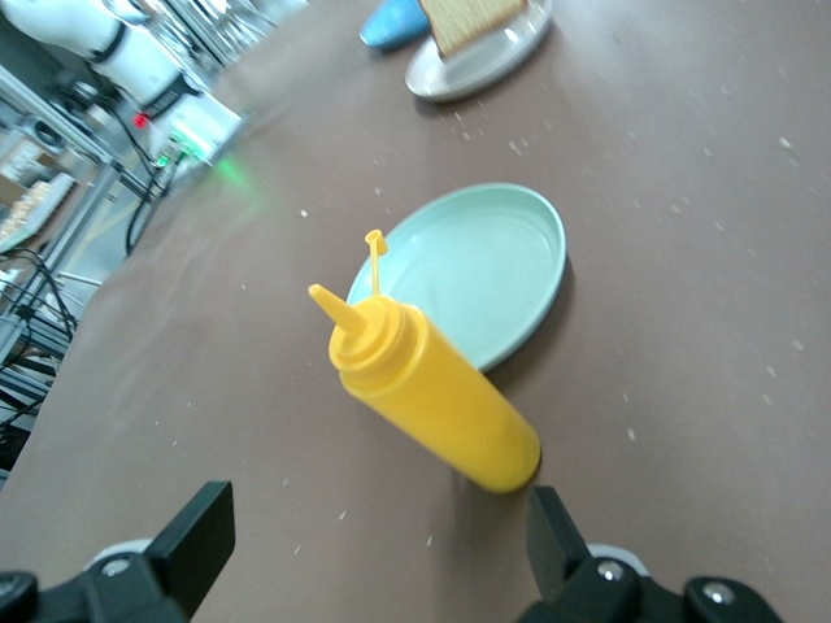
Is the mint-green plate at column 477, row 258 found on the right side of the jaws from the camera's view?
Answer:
Yes
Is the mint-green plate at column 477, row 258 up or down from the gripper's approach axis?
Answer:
Move up.
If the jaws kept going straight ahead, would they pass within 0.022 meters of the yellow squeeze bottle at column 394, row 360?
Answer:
No
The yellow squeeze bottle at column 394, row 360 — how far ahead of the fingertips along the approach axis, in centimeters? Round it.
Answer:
About 4 centimeters along the axis.
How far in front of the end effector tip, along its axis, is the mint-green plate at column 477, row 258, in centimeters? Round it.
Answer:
Still 27 centimeters.
